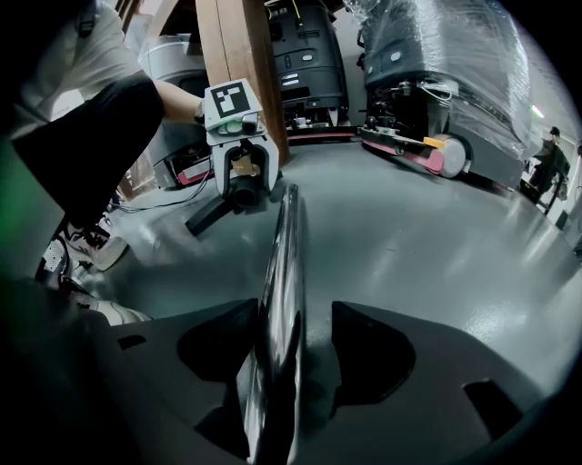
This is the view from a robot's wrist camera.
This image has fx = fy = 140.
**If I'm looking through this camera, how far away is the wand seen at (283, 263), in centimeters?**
11.5 cm

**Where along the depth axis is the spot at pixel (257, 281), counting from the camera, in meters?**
0.143 m

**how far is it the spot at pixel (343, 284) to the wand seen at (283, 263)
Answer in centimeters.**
6.3 cm

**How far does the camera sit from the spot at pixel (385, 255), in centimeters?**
14.0 cm

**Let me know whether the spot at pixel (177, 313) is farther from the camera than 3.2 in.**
Yes

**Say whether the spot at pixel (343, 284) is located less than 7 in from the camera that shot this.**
Yes

